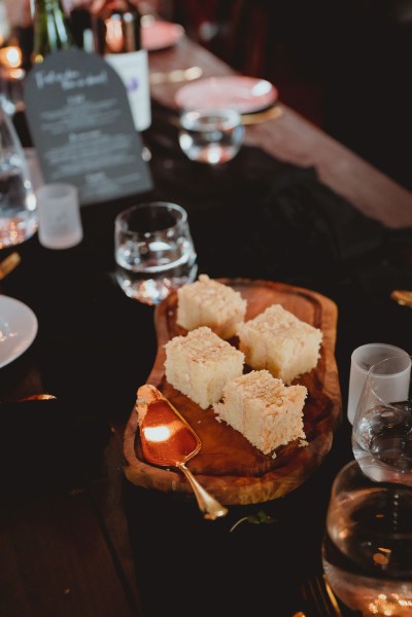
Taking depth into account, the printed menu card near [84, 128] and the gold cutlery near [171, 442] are fifty-eight centimetres apart.
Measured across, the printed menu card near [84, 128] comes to thirteen centimetres.
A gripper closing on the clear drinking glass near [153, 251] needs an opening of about nine centimetres.
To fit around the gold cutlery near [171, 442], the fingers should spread five centimetres.
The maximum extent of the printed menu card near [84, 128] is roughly twenty centimetres.
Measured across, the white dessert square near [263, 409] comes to six centimetres.
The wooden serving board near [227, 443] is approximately twenty-one centimetres in width.
